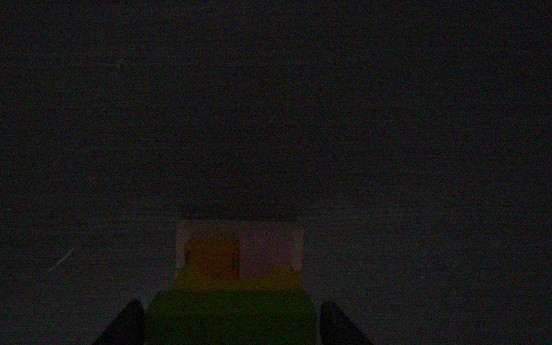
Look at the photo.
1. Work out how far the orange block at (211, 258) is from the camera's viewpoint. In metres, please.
about 0.125 meters
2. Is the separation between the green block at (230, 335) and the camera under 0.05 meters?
no
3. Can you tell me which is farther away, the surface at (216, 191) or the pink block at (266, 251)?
the surface at (216, 191)
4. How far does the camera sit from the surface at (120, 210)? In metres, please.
about 0.142 meters
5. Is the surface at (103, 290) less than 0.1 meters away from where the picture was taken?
no
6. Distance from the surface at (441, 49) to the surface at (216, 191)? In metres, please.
about 0.166 meters
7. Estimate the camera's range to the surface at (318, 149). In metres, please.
about 0.161 meters
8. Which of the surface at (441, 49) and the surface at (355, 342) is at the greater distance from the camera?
the surface at (441, 49)
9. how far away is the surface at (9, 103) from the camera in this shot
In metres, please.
about 0.128 meters
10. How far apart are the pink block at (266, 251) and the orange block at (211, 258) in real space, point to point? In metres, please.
about 0.029 meters
